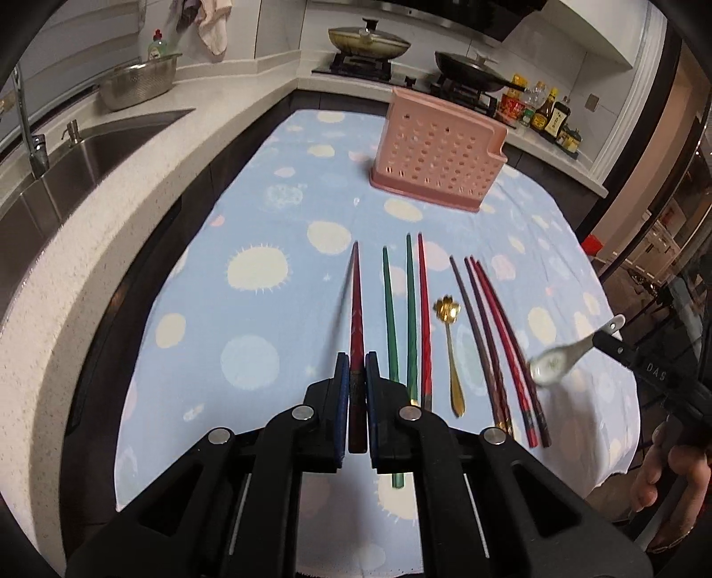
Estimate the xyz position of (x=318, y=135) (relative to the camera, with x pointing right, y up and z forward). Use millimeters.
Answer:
(-71, 286, 454)

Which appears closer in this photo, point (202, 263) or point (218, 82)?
point (202, 263)

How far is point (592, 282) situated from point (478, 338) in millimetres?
362

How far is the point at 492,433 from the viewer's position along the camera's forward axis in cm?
5.9

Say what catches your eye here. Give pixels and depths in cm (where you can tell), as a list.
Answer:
- gold flower-bowl spoon [449, 337]: 24.9 cm
- dark red chopstick [356, 311]

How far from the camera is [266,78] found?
56.6 centimetres

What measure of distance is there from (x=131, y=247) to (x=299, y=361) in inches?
7.76

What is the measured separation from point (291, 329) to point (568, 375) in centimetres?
31.8

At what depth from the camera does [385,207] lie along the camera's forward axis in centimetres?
35.0

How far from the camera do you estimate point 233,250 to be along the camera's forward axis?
26.0cm

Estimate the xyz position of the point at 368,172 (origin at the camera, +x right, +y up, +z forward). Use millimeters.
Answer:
(19, 180, 399)

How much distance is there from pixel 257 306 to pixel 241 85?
616 mm

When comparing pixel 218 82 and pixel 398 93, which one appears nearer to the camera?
pixel 398 93

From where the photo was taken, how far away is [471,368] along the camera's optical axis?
9.16 inches

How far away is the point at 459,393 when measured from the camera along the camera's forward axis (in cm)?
21.3

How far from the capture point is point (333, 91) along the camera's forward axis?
65.2 cm

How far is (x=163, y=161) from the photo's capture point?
24.2cm

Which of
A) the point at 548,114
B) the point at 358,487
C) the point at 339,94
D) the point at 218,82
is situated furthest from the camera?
the point at 548,114
